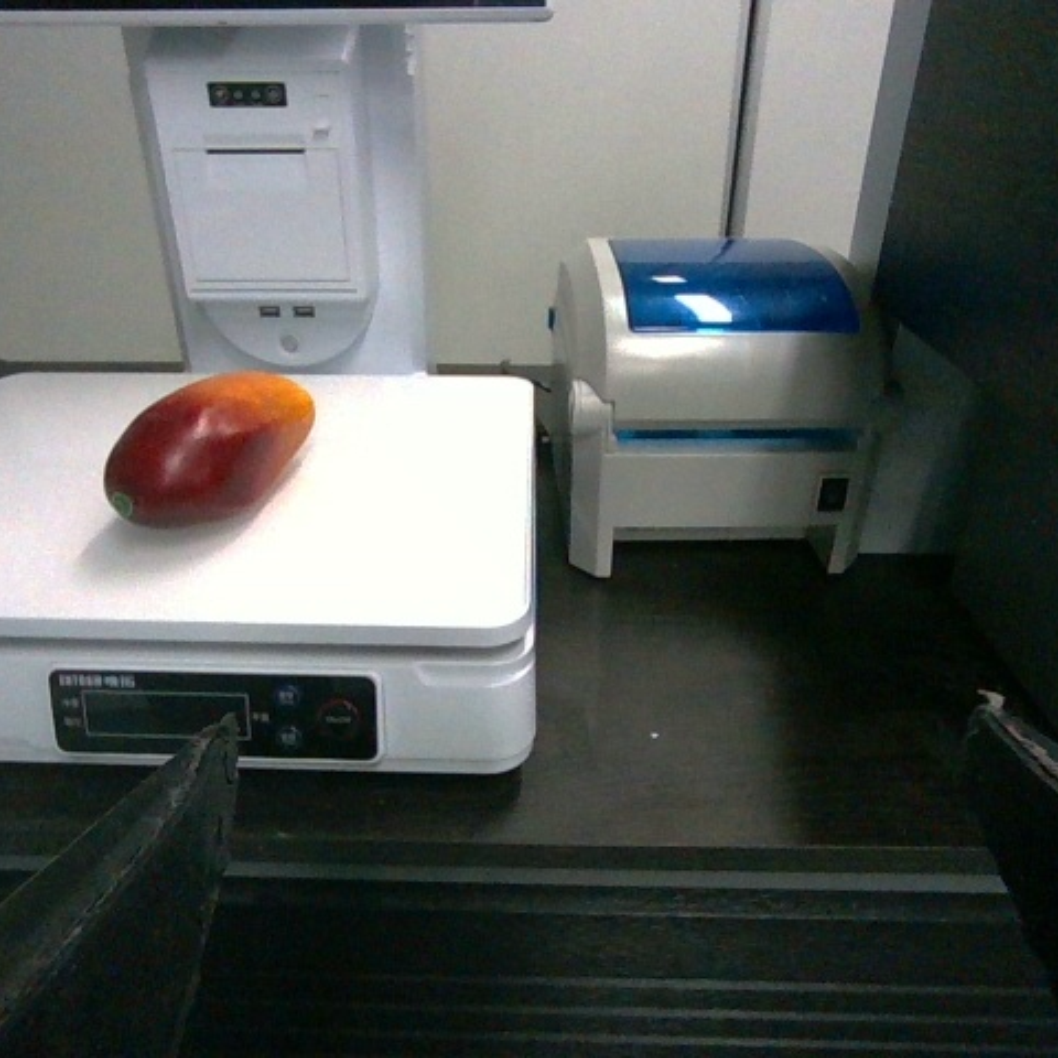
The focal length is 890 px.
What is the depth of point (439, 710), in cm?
35.4
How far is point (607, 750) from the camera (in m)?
0.408
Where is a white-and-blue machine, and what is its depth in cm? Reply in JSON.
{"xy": [726, 400], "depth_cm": 48.1}
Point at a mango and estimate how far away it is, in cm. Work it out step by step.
Position in the image: (208, 448)
Endpoints: (196, 381), (224, 520)
Apparent size = sqrt((224 - 196)^2 + (520 - 381)^2) = 142 px
Physical size: about 6.6 cm
Distance from the camera = focal length * physical size / apparent size = 890 * 6.6 / 142 = 41.4 cm
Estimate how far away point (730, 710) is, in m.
0.434
